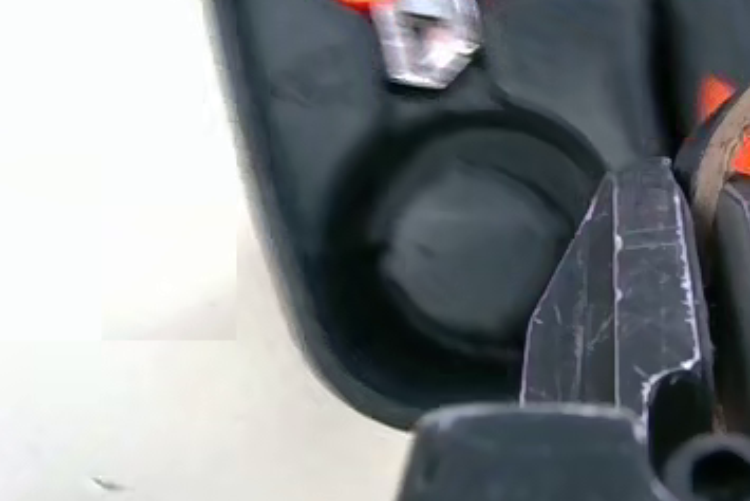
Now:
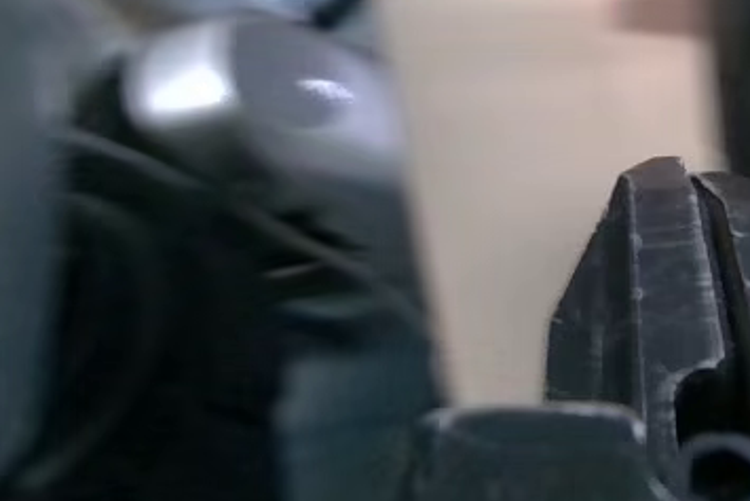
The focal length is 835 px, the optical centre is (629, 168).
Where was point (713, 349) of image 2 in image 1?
on the gripper
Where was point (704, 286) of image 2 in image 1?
on the gripper
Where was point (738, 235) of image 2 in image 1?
on the gripper
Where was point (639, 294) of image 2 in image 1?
on the gripper
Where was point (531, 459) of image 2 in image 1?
on the gripper
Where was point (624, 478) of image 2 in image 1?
on the gripper
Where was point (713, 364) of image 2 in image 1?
on the gripper
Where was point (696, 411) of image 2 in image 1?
on the gripper
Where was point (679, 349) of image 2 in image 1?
on the gripper
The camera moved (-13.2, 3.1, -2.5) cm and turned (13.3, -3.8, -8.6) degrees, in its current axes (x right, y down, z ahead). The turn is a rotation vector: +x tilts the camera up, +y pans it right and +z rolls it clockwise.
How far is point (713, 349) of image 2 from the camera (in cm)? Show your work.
Match in image 1: it moves with the camera, so can't triangulate
Depth by eye ≈ 6.3 cm
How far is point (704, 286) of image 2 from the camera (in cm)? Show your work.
Match in image 1: it moves with the camera, so can't triangulate
Depth by eye ≈ 6.9 cm
